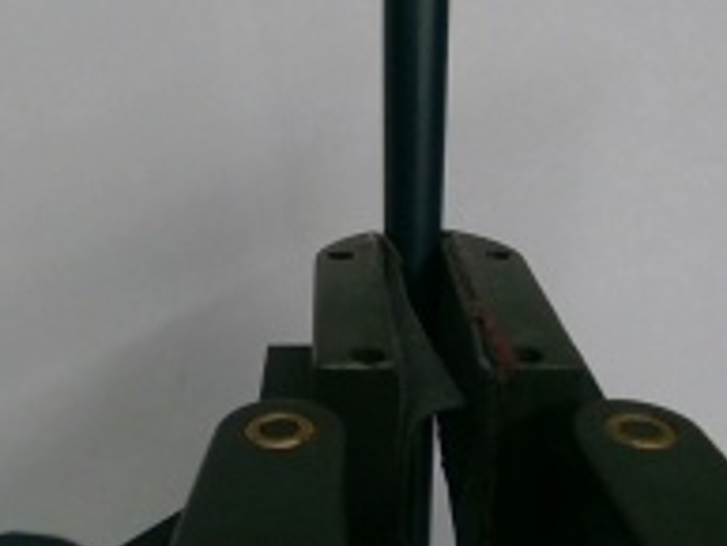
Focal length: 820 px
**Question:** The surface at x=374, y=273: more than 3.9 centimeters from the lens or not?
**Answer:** Yep.

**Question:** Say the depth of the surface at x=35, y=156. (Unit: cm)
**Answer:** Approximately 15.0 centimeters.

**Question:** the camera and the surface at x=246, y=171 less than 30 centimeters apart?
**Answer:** Yep.

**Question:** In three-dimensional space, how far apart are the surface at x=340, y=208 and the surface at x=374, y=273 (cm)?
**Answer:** Approximately 6.4 centimeters.

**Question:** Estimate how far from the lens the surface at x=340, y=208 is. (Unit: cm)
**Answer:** Approximately 15.7 centimeters.

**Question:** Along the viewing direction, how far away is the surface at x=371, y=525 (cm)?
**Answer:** Approximately 7.9 centimeters.

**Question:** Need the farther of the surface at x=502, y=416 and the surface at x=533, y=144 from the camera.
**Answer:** The surface at x=533, y=144.

